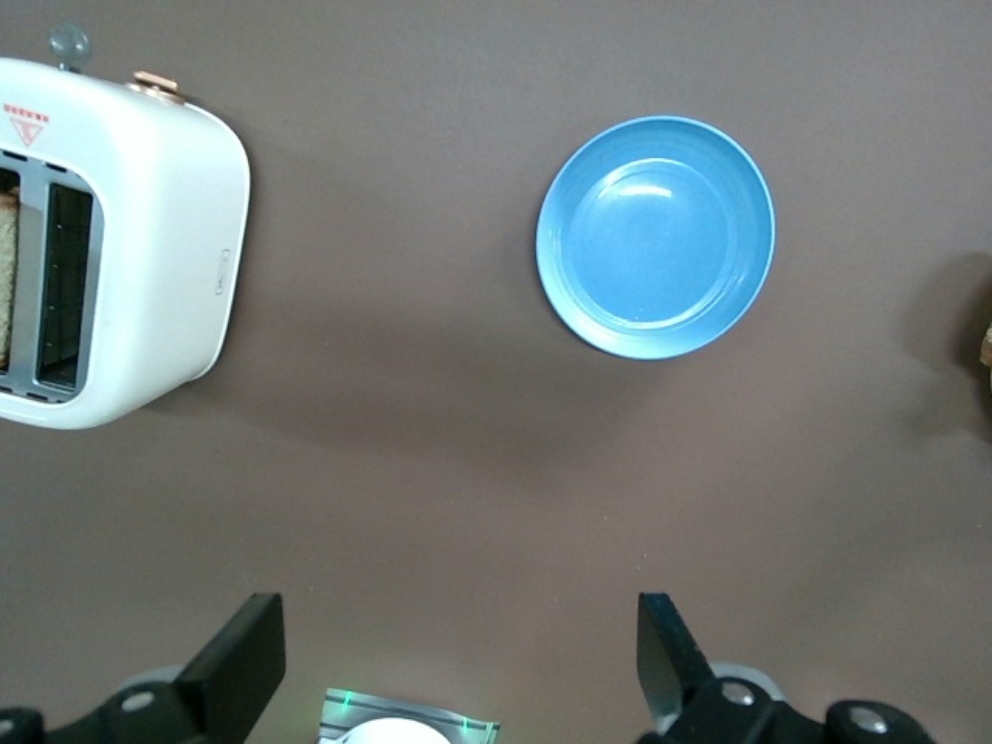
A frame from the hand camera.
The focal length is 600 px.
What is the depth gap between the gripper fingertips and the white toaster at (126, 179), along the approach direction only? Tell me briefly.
Something like 20.2 centimeters.

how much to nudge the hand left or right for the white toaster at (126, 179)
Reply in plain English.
21.2 centimeters left to line up with the white toaster at (126, 179).

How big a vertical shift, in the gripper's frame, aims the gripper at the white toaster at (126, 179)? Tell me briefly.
Jog 16.3 centimeters up.

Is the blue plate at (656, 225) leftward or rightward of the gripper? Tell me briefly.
Right, no doubt.

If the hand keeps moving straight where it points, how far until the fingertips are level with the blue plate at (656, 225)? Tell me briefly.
36.5 centimeters ahead.

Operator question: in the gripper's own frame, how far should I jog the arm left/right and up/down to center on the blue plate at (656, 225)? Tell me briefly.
You'd move 14.2 centimeters right and 16.2 centimeters up.

